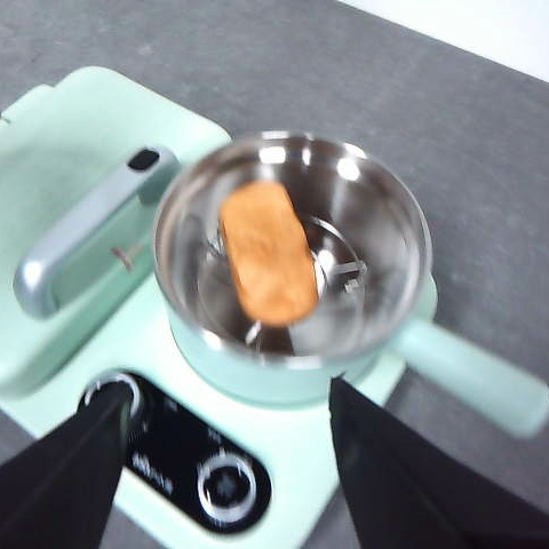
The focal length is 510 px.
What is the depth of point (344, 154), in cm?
31.1
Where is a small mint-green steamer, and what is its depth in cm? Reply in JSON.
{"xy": [240, 373], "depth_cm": 27.9}
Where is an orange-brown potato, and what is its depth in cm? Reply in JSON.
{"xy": [268, 253], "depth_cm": 28.8}
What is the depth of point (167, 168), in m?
0.344
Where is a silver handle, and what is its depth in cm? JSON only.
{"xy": [86, 233], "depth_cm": 31.2}
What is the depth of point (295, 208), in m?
0.345
